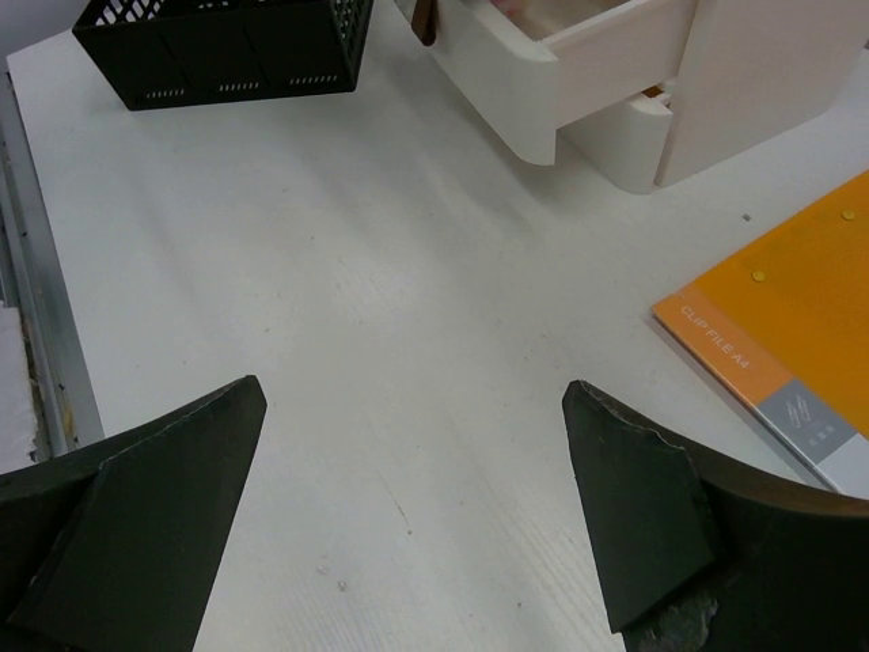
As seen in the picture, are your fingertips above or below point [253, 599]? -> The fingertips appear above point [253, 599] in the picture.
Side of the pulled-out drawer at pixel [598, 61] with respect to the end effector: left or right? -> My answer: right.
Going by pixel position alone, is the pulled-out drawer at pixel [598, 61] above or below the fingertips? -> In the photo, the pulled-out drawer at pixel [598, 61] is above the fingertips.
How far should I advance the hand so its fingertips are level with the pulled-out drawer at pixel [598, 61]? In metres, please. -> Approx. 0.246 metres.
